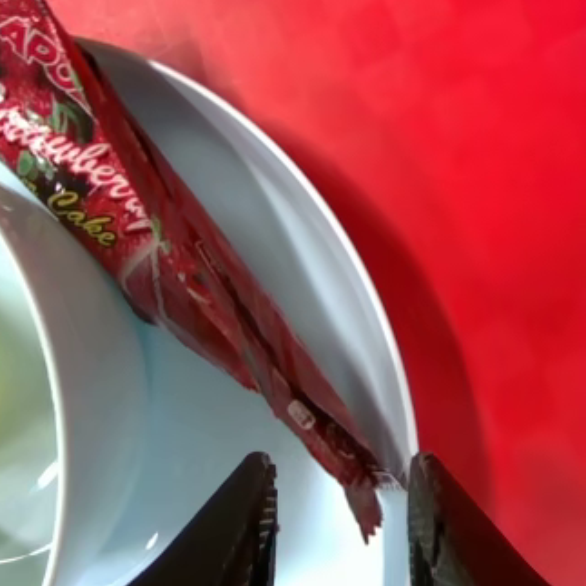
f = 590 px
left or right: which way does the small blue bowl located at x=64, y=358 go to reach the light blue plate located at x=309, y=251?
right
In this photo, which way must the red shiny wrapper located at x=158, y=238 travel vertically to reach the small blue bowl located at x=64, y=358: up or down?
down
With the light blue plate located at x=309, y=251 as the goal, is the required motion of the red shiny wrapper located at x=158, y=238 to the left or to the right in the image?
right
To put the light blue plate located at x=309, y=251 at the small blue bowl located at x=64, y=358, which way in the frame must it move? Answer with up or down.
down
